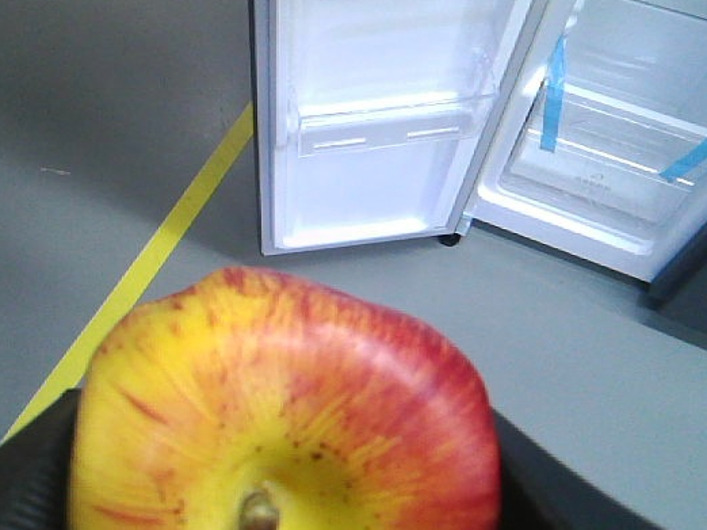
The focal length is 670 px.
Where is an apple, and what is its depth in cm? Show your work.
Pixel: (286, 450)
Opposite edges: (73, 443), (496, 443)
Size in pixels = 496 - 73 = 423 px
True size ≈ 6.0 cm
Depth = focal length × true size / size in pixels = 670 × 6.0 / 423 = 9.5 cm
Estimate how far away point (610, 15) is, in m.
1.318
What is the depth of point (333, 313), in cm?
10.2
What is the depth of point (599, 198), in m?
1.248
